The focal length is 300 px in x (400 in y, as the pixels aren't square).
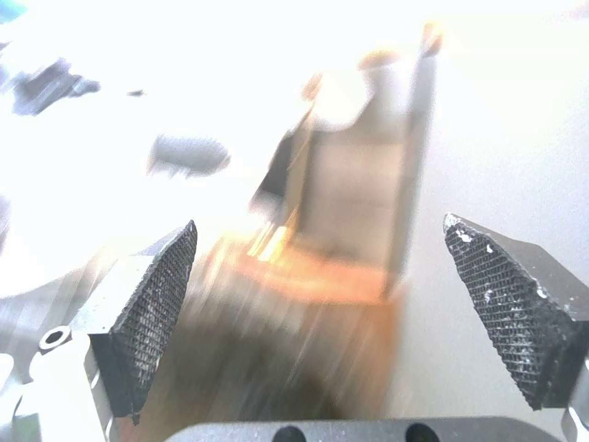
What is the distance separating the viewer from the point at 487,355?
55.6 cm

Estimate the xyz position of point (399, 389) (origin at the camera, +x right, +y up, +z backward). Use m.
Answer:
(0.230, -0.281, -0.665)

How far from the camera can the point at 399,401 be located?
661mm

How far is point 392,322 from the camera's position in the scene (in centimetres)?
65.5

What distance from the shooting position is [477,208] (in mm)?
599

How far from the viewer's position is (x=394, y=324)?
0.666m

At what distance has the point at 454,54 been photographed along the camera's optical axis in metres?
0.663

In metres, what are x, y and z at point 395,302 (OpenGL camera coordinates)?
(0.218, -0.135, -0.659)

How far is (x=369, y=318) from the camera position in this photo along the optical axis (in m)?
0.598

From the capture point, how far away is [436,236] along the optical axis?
2.125 feet

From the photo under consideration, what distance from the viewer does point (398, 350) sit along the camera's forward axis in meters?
0.671
